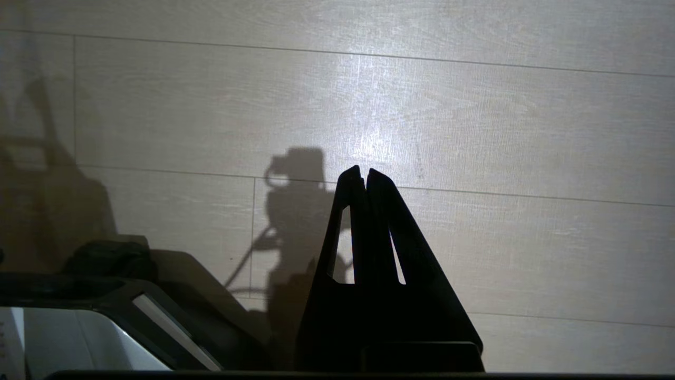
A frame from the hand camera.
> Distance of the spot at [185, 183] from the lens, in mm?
537 millimeters.
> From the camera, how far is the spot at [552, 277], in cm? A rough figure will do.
55 centimeters.
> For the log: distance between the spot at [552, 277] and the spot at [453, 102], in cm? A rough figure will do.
33 centimeters.
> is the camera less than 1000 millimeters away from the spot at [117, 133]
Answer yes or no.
Yes.
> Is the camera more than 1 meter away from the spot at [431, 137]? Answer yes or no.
No.
